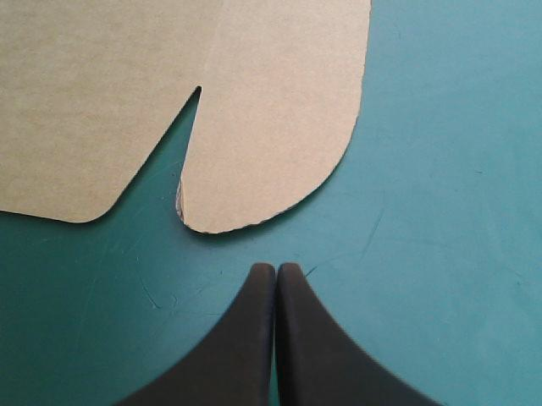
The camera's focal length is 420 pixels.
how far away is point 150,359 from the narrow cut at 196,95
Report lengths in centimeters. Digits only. 15.1
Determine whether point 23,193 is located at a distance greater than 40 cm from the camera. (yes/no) no
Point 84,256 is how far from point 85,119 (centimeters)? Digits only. 8.3
